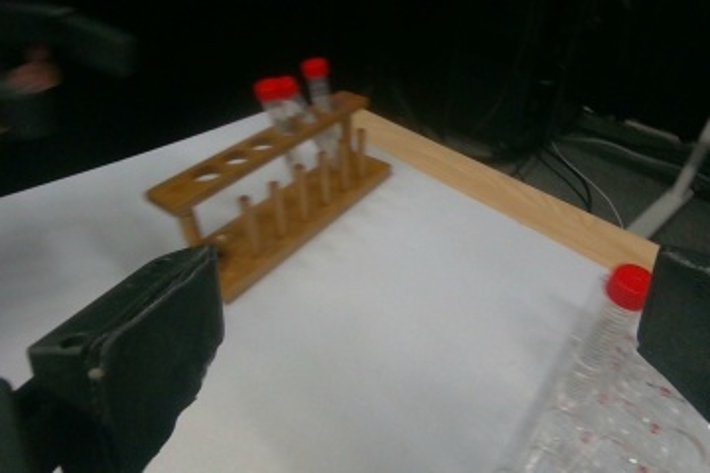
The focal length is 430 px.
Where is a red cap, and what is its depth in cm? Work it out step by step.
Location: (628, 280)
Edges: (621, 307), (634, 266)
Span in pixels = √((634 − 621)² + (307 − 266)²) = 43 px
Physical span ≈ 2.0 cm
Distance = focal length × physical span / span in pixels = 430 × 2.0 / 43 = 20.0 cm
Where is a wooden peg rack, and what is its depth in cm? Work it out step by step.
Location: (277, 221)
Edges: (250, 139), (318, 230)
Span in pixels = √((318 − 250)² + (230 − 139)²) = 114 px
Physical span ≈ 10.1 cm
Distance = focal length × physical span / span in pixels = 430 × 10.1 / 114 = 38.1 cm
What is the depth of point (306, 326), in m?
0.329
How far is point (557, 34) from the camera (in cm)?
141.6
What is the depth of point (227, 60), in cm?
97.5
